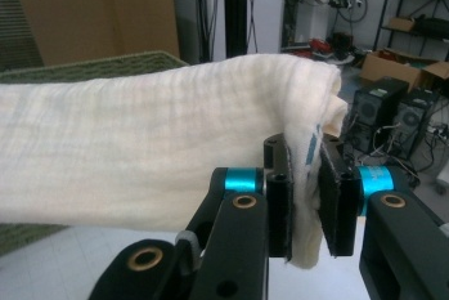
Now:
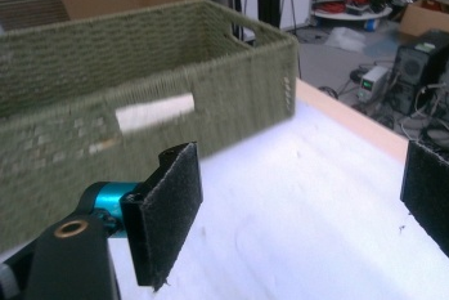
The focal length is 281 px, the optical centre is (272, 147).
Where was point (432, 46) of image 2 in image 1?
[385, 92]
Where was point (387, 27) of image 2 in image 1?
[351, 73]
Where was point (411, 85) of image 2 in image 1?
[368, 126]
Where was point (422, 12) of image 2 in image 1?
[379, 61]
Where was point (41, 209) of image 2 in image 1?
out of view
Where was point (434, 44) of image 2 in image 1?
[386, 90]
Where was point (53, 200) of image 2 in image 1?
out of view
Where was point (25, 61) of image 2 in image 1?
out of view
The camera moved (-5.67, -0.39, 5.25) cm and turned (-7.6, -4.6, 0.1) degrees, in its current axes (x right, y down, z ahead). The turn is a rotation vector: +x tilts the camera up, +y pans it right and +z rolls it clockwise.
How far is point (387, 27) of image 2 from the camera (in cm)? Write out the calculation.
In image 1: (351, 73)
Lens distortion: small
Corrected for the turn = (351, 73) rotated by (7.6, 4.6, -0.1) degrees = (380, 29)
Shift in x = 380 - 387 = -7 px, too small to triangulate
Depth by eye ≈ 271.8 cm
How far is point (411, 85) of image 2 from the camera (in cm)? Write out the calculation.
In image 1: (368, 126)
Lens distortion: small
Corrected for the turn = (368, 126) rotated by (7.6, 4.6, -0.1) degrees = (396, 86)
Shift in x = 396 - 411 = -15 px
Pixels from centre = 396 - 272 = 124 px
Depth = (focal length * move right - pixels from centre * move ahead) / shift = (281 * (-5.67) - 124 * 5.25) / (-15) = (-1593.27 - 651) / (-15) = -2244.27 / (-15) = 149.6 cm
